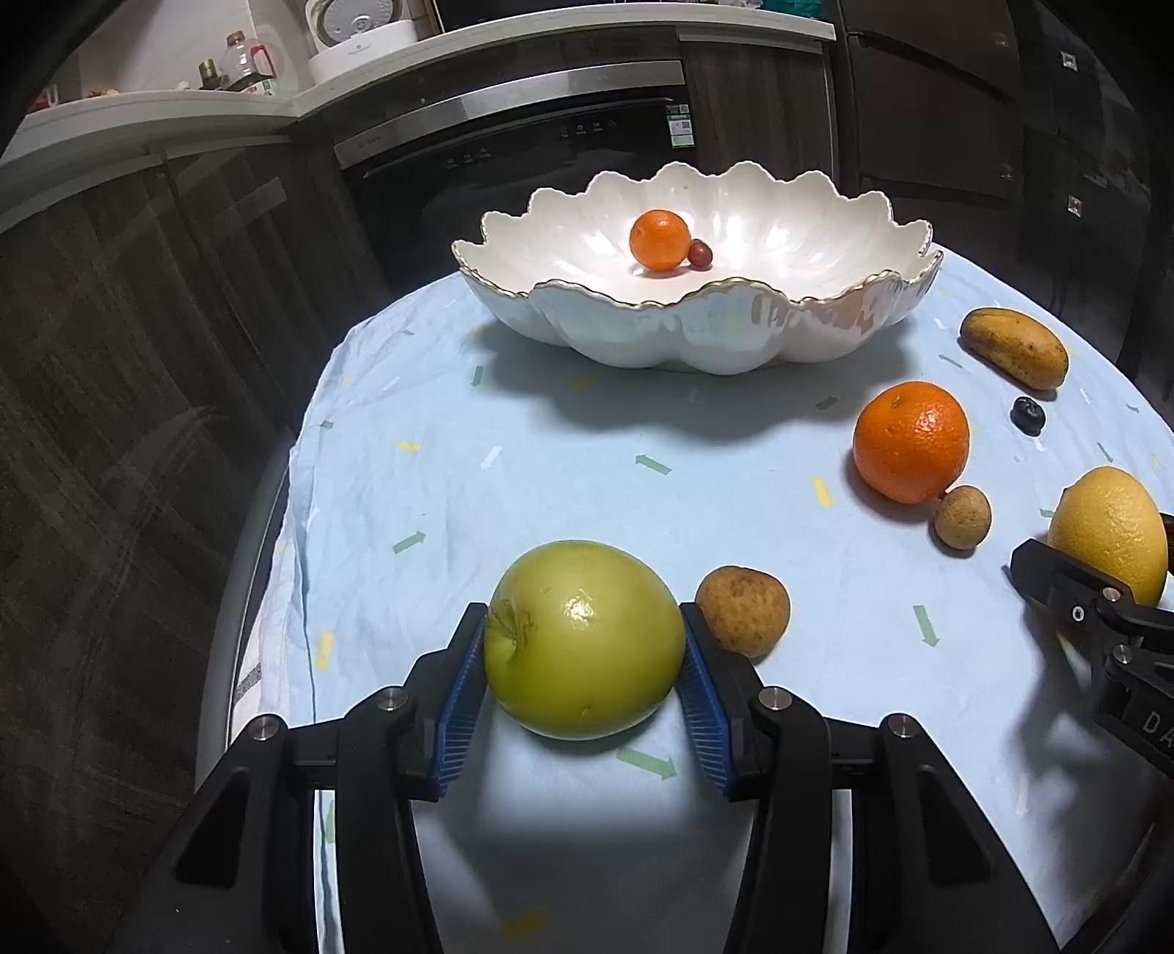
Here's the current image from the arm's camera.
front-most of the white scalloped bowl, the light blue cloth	the light blue cloth
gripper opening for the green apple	44 millimeters
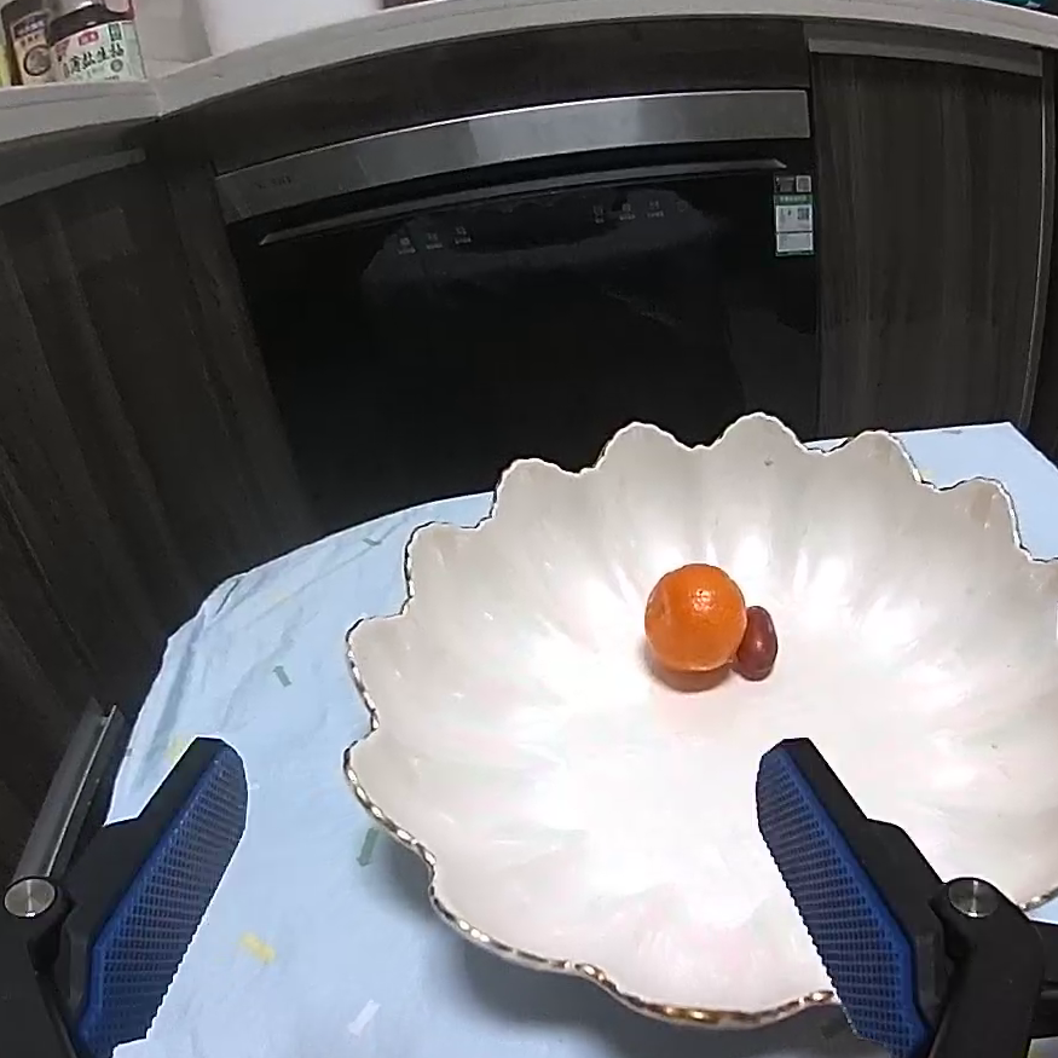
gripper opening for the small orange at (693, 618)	42 millimeters
